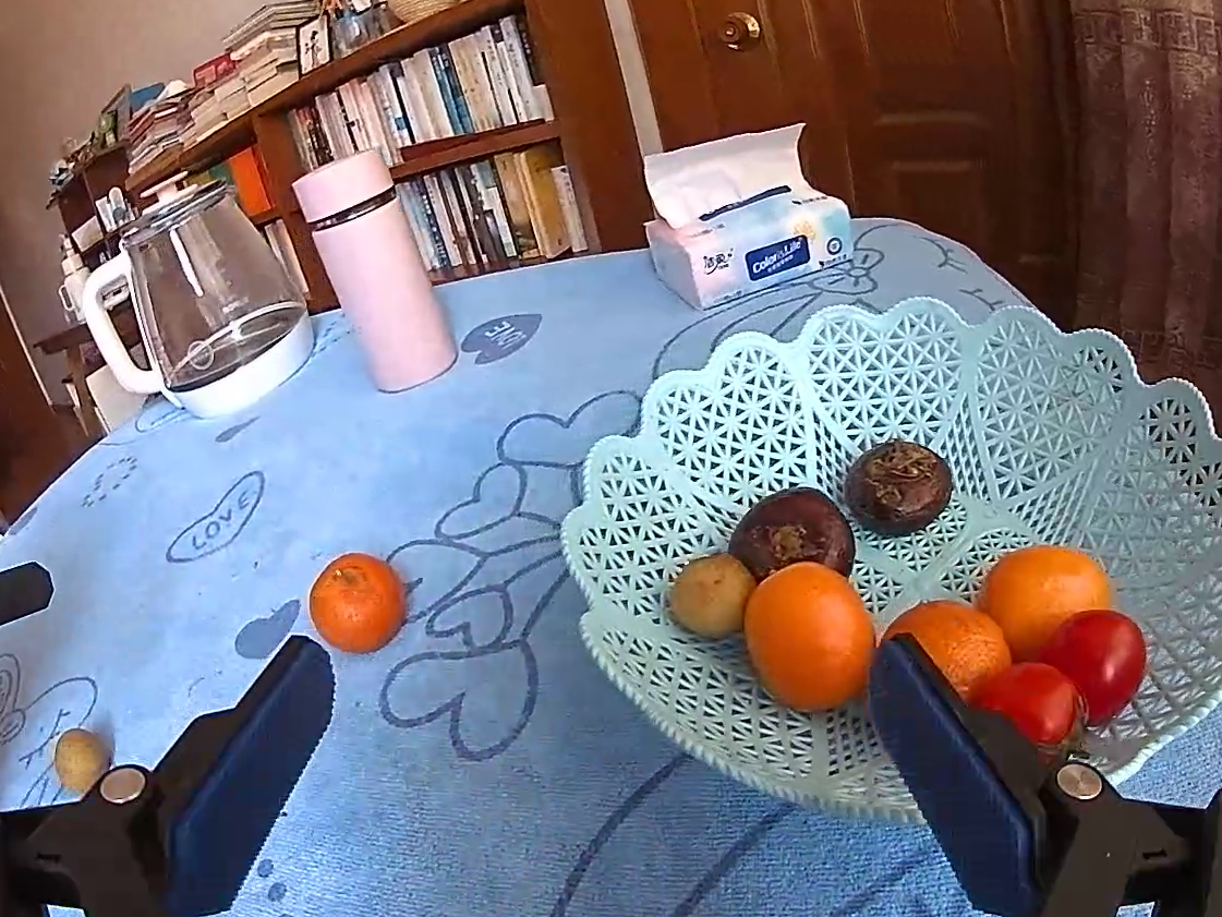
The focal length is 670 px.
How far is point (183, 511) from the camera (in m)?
0.380
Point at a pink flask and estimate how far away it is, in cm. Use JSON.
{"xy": [350, 205], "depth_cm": 38.1}
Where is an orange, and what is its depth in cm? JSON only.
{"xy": [810, 628], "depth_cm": 16.4}
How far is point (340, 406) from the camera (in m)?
0.450
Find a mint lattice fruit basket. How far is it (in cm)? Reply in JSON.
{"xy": [1047, 422], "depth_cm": 21.7}
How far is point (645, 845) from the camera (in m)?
0.158
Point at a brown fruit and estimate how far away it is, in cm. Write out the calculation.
Pixel: (793, 525)
Edges: (732, 536), (852, 530)
Apparent span = √((852 - 732)² + (536 - 530)²) = 120 px
Physical span ≈ 3.9 cm
Depth = focal length × physical span / apparent span = 670 × 3.9 / 120 = 21.8 cm
